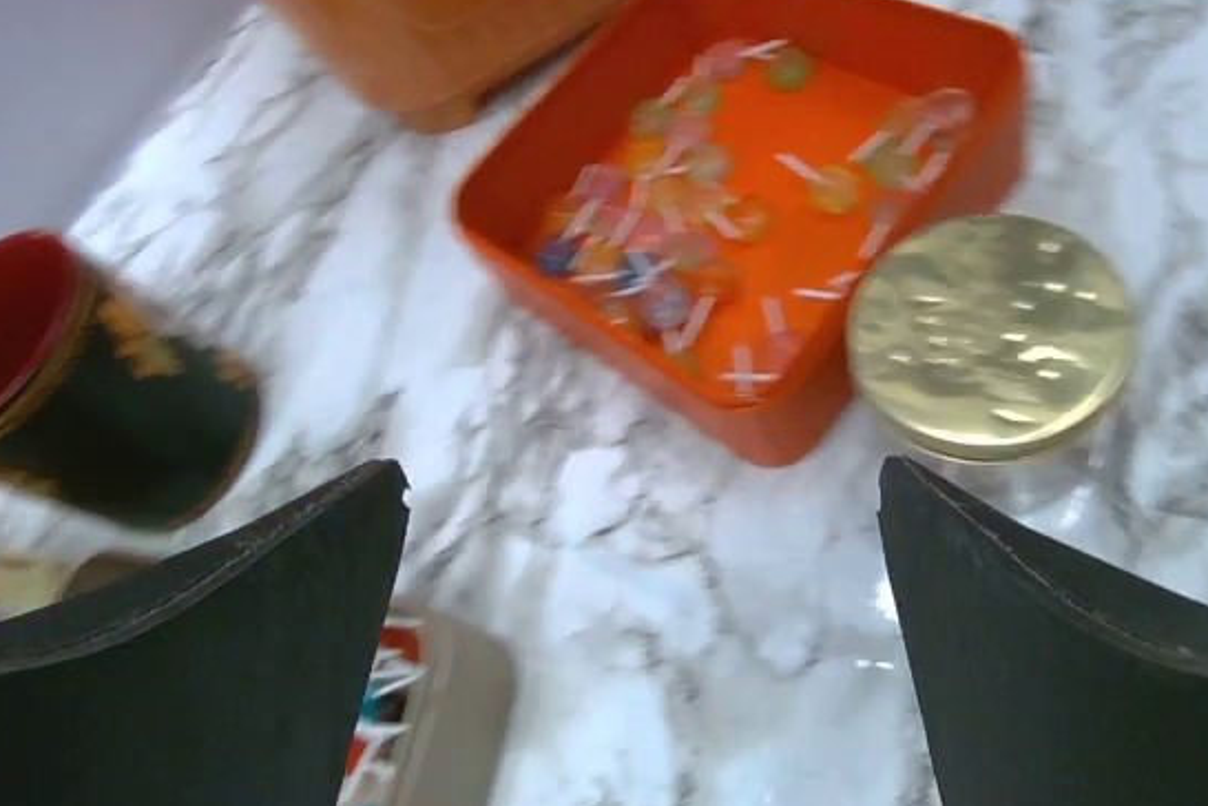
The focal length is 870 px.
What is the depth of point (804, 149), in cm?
40.1
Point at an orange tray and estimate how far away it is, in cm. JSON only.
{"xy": [881, 49], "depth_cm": 38.4}
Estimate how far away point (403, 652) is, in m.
0.336
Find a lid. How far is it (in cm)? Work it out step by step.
Position in the image: (990, 331)
Edges: (848, 338), (1136, 338)
Size in the image = 1136 - 848 = 288 px
Actual size: about 8.3 cm
Distance = focal length * actual size / size in the image = 870 * 8.3 / 288 = 25.1 cm
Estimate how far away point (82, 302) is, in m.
0.346
